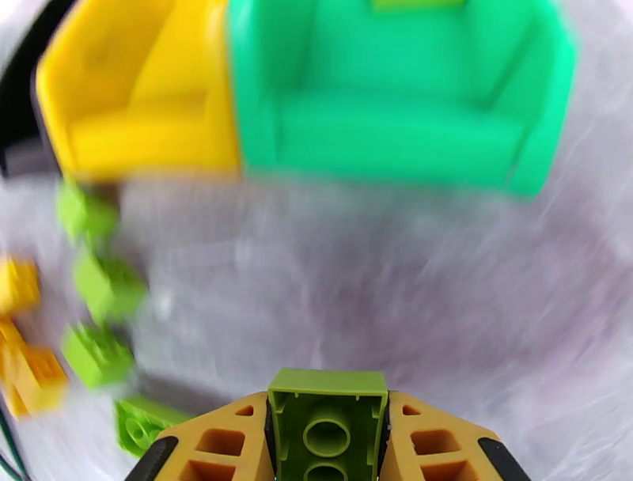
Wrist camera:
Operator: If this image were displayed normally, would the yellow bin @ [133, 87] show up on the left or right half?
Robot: Left.
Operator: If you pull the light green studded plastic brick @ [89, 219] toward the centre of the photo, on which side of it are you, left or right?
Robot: Right.
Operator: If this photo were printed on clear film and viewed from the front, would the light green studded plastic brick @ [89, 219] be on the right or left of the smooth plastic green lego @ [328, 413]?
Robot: Left.
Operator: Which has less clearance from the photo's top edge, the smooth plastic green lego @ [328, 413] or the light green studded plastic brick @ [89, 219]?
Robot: The light green studded plastic brick.
